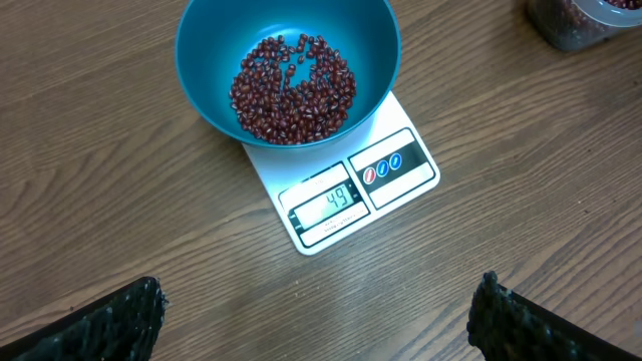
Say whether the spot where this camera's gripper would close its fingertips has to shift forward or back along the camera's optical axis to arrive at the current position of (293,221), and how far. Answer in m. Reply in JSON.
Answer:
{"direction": "forward", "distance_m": 0.199}

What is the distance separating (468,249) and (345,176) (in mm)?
136

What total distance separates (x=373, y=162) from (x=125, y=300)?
25.1 cm

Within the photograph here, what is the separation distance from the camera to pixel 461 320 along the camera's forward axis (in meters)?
0.292

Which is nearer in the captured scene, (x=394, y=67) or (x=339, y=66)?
(x=394, y=67)

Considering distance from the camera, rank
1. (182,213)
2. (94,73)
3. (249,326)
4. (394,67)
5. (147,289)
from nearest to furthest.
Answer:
1. (147,289)
2. (394,67)
3. (249,326)
4. (182,213)
5. (94,73)

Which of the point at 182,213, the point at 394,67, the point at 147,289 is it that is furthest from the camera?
the point at 182,213

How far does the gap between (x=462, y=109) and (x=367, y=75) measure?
11.9 cm

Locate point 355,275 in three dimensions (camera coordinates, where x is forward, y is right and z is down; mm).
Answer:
(300, 30, 86)

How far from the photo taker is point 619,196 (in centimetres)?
32.2

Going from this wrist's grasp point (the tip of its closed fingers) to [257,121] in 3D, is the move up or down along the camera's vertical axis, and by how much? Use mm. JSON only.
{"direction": "up", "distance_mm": 86}

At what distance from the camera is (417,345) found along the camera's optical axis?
0.286m

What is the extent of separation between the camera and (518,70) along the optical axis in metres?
0.354

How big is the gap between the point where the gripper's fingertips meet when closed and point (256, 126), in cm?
21.3

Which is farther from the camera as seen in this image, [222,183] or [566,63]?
[566,63]

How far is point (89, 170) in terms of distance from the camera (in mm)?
321

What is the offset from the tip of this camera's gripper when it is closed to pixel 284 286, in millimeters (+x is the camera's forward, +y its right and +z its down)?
(202, -34, 62)

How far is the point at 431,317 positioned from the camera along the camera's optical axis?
29.2 centimetres

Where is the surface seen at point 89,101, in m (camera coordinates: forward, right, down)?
(0.339, -0.245, -0.084)

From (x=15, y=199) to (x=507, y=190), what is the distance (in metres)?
0.481

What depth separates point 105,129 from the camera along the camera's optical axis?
1.088 ft

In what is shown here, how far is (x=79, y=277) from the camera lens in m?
0.296

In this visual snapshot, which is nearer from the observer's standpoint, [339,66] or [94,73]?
[339,66]

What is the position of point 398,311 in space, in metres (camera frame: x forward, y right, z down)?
(0.293, 0.069, 0.117)

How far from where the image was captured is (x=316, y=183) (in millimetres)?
300
